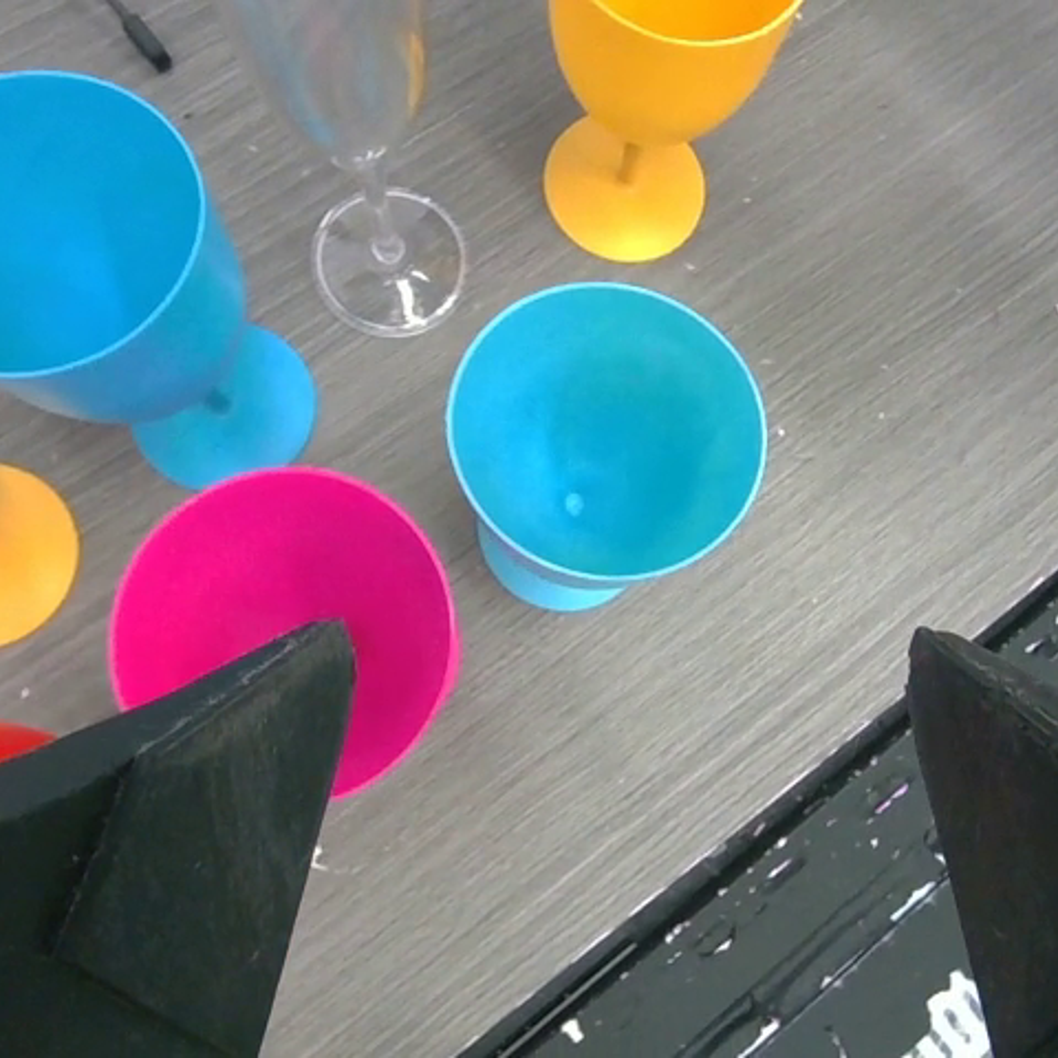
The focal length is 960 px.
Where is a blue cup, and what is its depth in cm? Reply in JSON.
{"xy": [36, 236], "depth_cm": 29.1}
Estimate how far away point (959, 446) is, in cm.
44.6
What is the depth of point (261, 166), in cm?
41.6
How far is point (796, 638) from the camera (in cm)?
42.0
